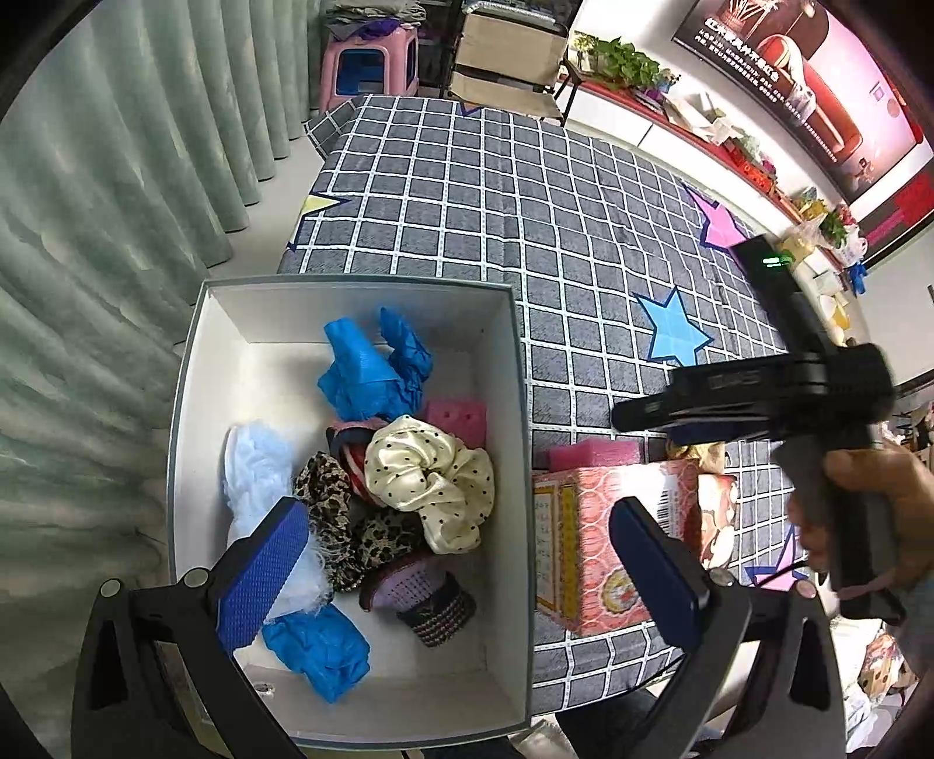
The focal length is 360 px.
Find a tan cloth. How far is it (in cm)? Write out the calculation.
Location: (416, 467)
Opposite edges: (365, 457), (489, 515)
Size in the image = sqrt((489 - 365)^2 + (515 - 457)^2) = 137 px
True size: about 8.7 cm
Depth = focal length * true size / size in the image = 360 * 8.7 / 137 = 22.9 cm
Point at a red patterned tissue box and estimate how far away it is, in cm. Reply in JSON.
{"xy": [588, 594], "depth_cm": 12.6}
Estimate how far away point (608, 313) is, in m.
0.350
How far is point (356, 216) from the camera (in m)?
0.321
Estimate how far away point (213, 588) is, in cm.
6.1
